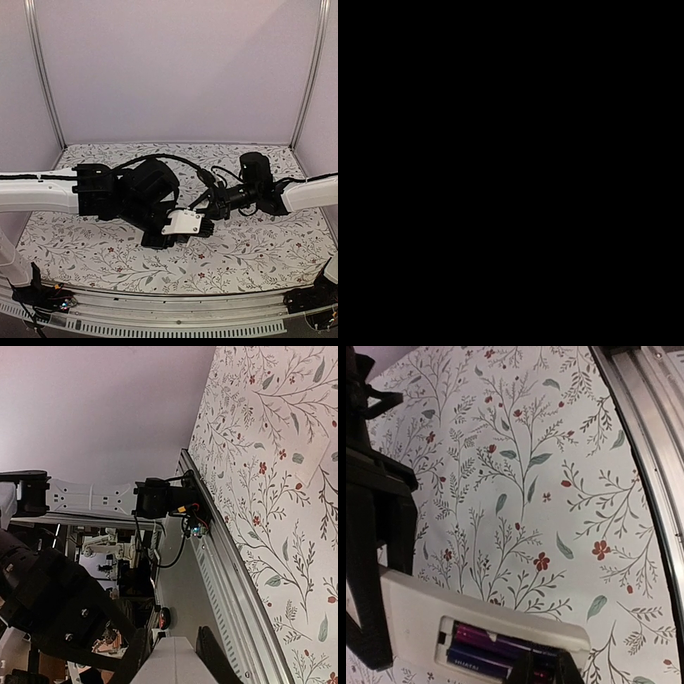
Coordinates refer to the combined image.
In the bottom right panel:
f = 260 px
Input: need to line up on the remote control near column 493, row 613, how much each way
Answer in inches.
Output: left by 0.8 inches, up by 0.6 inches
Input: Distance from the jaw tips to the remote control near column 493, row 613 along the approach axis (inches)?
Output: 0.5 inches
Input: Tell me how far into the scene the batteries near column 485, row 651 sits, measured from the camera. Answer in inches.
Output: 3.8 inches
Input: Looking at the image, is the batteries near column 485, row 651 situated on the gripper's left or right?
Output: left
